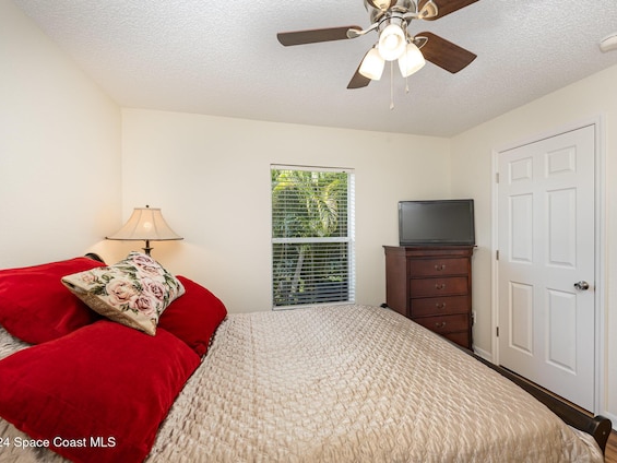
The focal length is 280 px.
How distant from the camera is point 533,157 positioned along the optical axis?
2.35 m

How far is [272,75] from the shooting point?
2043 mm

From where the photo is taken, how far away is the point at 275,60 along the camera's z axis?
1.86m

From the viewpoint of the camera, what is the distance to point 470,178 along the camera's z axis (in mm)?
3052

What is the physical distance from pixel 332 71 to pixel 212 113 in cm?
131

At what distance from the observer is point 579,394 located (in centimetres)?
201

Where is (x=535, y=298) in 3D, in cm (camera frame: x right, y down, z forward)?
(197, 58, 235)

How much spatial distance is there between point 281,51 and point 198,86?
2.70ft

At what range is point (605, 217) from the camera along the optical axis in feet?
6.06

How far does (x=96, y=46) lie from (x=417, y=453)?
2.58 m

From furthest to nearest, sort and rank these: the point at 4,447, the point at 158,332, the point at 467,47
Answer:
1. the point at 467,47
2. the point at 158,332
3. the point at 4,447

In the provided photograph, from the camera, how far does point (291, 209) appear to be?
3003 millimetres

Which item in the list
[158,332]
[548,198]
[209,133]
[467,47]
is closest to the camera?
[158,332]

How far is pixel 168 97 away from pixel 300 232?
5.55 feet

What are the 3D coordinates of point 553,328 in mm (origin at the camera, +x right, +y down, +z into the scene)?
(1994, 787, 2198)

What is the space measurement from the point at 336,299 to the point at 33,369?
2611mm

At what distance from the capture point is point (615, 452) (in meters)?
1.61

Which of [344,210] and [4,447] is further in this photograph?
[344,210]

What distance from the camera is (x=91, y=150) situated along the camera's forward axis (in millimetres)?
2140

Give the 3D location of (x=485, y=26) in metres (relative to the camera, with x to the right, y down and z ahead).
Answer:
(0.97, -1.11, 1.49)

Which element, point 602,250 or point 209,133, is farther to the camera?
point 209,133

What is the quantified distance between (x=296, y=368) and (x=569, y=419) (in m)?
1.07

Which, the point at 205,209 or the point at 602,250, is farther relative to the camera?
the point at 205,209
